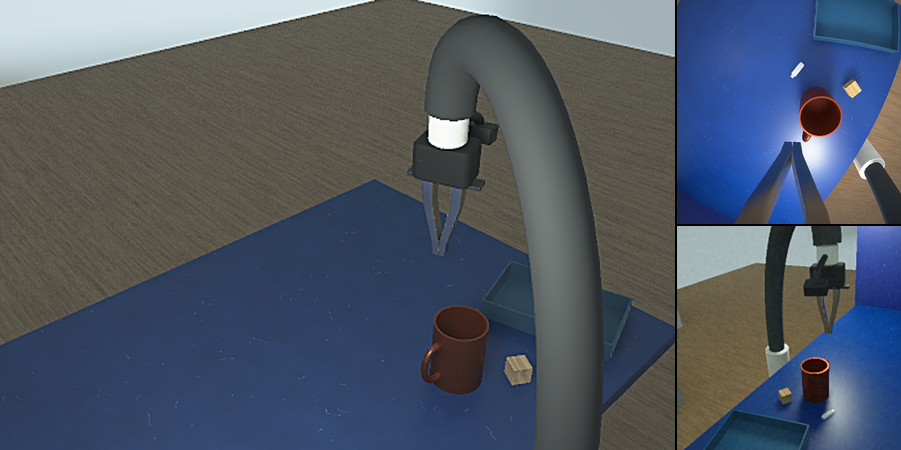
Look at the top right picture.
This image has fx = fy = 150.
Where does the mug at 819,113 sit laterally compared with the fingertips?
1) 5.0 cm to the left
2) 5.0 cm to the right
2
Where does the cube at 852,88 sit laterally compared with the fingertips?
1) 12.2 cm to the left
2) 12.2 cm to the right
2
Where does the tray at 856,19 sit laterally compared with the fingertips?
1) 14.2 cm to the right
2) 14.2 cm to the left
1
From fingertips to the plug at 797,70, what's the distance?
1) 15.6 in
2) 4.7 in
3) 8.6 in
3
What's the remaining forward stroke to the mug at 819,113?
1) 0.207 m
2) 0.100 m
1
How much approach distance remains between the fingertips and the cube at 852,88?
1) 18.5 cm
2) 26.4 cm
1
